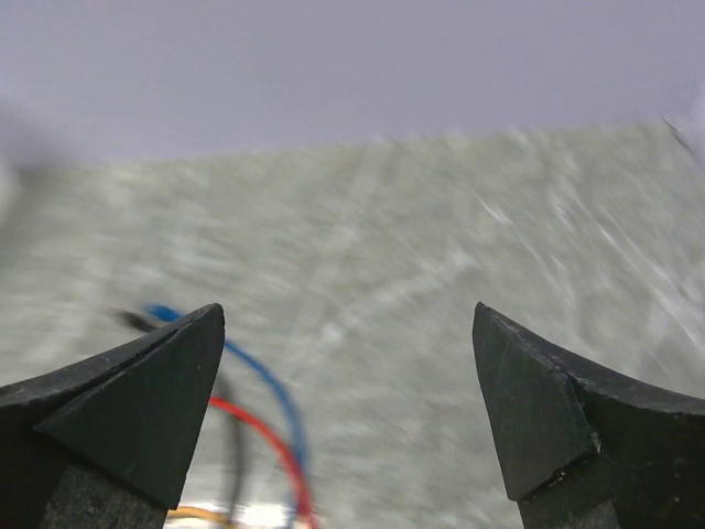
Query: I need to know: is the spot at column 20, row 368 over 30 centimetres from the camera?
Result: yes
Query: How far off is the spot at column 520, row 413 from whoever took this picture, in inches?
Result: 4.1 inches
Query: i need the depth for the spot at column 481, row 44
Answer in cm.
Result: 44.7 centimetres
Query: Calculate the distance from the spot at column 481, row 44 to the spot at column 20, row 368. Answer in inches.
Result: 21.9 inches
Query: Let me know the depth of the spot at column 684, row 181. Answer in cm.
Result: 43.9 centimetres
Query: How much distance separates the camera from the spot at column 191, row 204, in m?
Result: 0.516 metres
